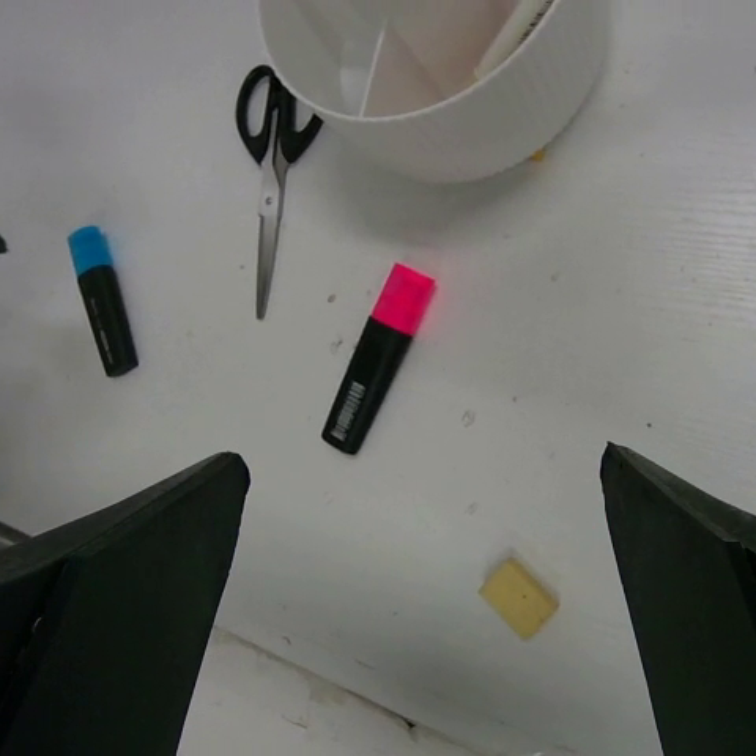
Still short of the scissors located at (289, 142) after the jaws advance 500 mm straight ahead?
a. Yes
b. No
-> b
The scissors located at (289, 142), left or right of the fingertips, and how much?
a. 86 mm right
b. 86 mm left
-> b
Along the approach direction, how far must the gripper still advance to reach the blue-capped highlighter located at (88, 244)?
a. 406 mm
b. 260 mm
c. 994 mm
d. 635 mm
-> b
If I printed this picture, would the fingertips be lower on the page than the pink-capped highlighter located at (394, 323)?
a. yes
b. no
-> a
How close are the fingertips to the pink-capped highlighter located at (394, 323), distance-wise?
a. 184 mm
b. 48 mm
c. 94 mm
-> a
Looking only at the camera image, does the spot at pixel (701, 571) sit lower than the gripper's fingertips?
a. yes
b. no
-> a
